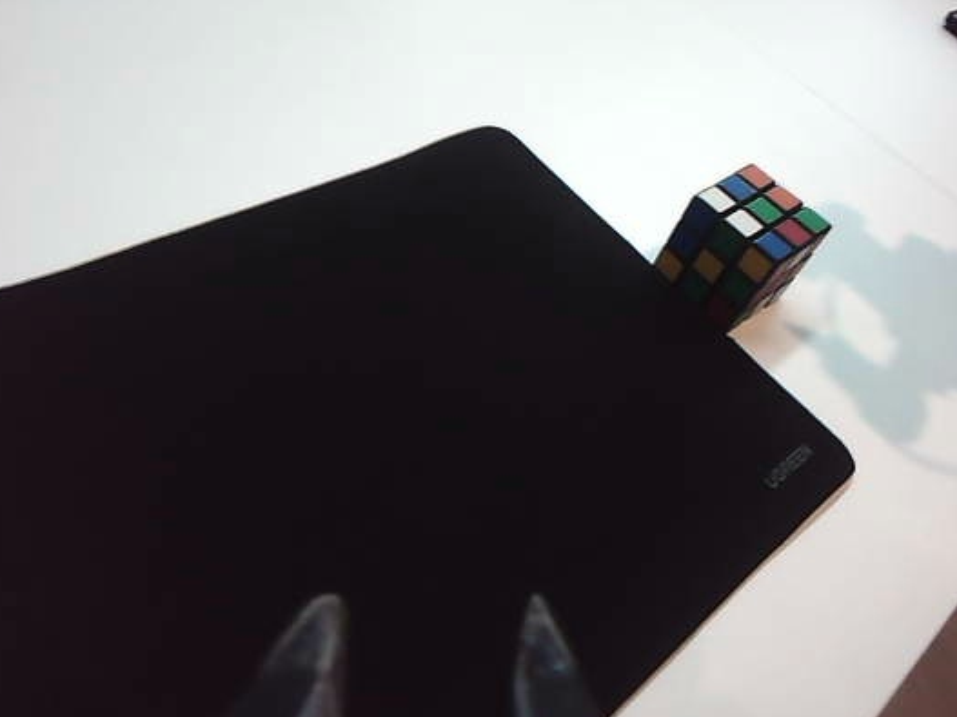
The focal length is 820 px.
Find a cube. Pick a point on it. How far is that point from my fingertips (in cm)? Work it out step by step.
Where the fingertips would meet: pixel (430, 633), depth ≈ 9.5 cm
Cube: pixel (743, 238), depth ≈ 41.6 cm
Forward = object depth - fingertip depth = 41.6 - 9.5 = 32.1 cm
Right of the fingertips ≈ 12.6 cm
Down from the fingertips ≈ -7.1 cm
Total distance = √(forward² + right² + down²) = √(32.1² + 12.6² + (-7.1)²) = 35.2 cm
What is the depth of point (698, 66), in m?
0.628
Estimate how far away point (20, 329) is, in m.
0.342
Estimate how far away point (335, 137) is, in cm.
47.2
